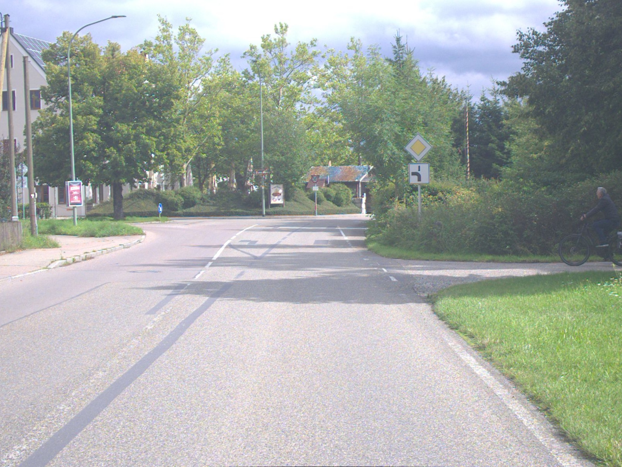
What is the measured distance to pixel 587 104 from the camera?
2324cm

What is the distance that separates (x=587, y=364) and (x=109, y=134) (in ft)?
224

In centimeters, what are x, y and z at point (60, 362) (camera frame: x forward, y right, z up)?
(1317, -247, -126)

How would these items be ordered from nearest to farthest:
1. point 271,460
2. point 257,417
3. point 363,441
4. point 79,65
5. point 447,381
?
point 271,460, point 363,441, point 257,417, point 447,381, point 79,65

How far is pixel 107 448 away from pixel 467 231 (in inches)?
1146

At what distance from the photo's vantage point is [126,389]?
1111 cm

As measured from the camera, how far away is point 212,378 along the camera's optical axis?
1182 centimetres

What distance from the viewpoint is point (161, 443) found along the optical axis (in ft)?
28.1

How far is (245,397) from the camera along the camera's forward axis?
10495 millimetres

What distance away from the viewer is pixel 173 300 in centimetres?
2096

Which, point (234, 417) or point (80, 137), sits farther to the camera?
point (80, 137)

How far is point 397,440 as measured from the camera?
8.63 meters

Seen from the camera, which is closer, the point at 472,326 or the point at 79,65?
the point at 472,326

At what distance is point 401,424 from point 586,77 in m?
15.2

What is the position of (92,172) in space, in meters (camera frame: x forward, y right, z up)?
(79.15, -12.97, 3.62)

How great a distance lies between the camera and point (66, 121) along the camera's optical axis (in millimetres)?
79993

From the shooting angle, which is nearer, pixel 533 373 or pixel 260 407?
pixel 260 407

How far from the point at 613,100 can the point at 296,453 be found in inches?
667

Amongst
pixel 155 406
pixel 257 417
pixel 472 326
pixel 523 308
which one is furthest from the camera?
pixel 523 308

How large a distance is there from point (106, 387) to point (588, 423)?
168 inches

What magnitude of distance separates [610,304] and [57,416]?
9.05 m

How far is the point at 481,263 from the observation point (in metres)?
33.3

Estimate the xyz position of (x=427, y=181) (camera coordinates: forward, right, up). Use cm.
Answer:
(3858, 337, 150)
